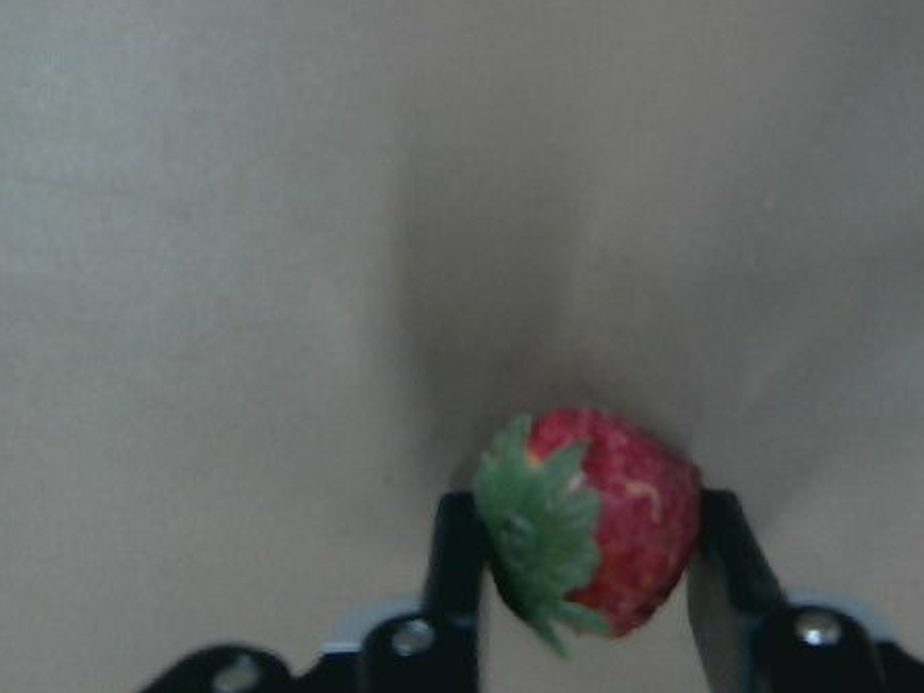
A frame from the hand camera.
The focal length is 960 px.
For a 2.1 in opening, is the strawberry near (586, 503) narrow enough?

yes

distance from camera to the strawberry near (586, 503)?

The distance between the lens and the strawberry near (586, 503) is 131 mm.

